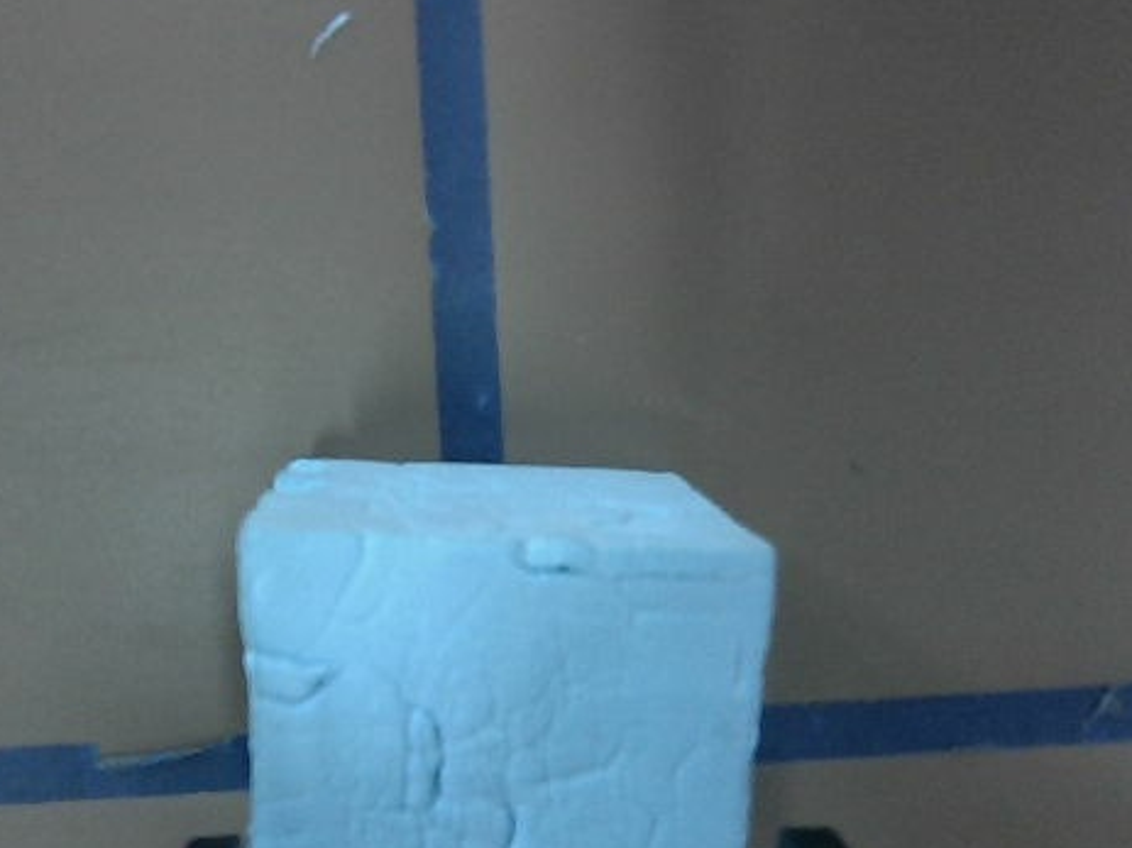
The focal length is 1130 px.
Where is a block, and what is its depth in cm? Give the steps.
Location: (502, 658)
Opposite edges: (253, 749), (749, 765)
Apparent span = √((749 − 253)² + (765 − 749)²) = 496 px
Real span ≈ 5.4 cm
Depth = focal length × real span / apparent span = 1130 × 5.4 / 496 = 12.3 cm
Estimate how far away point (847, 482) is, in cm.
18.0
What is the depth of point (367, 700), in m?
0.124
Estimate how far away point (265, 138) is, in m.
0.173
